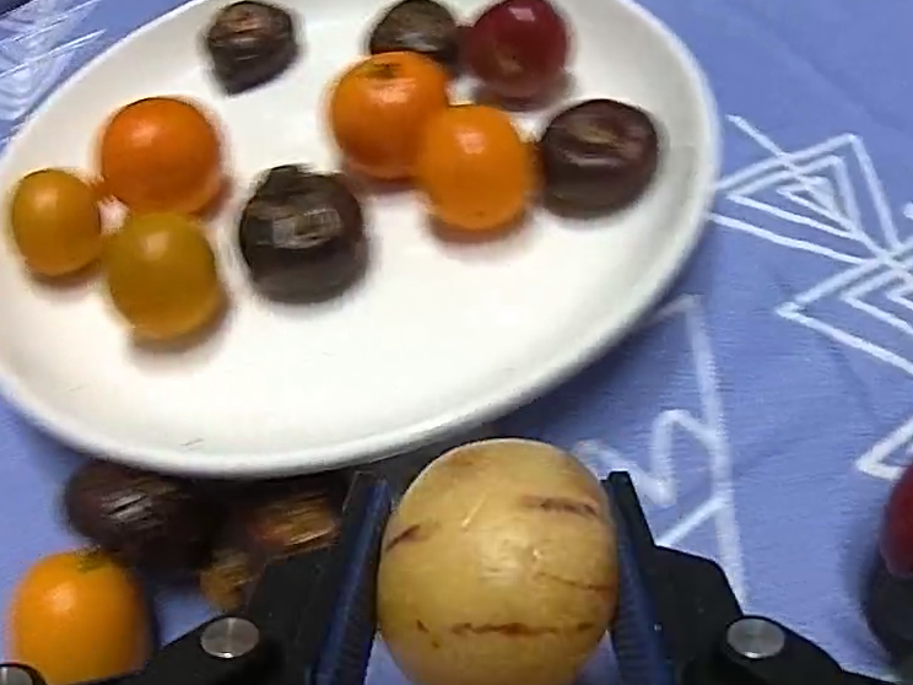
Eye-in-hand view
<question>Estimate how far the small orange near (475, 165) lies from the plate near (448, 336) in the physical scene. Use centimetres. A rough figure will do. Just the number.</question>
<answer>5</answer>
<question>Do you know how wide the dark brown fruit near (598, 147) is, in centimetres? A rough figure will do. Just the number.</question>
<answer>4</answer>
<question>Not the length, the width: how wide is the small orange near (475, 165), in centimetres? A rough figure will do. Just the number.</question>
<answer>3</answer>
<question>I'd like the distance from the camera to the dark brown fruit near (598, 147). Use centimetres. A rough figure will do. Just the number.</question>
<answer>22</answer>
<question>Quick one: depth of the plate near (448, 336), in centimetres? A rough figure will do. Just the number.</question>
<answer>21</answer>
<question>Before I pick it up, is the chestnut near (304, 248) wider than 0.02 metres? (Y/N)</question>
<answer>Y</answer>
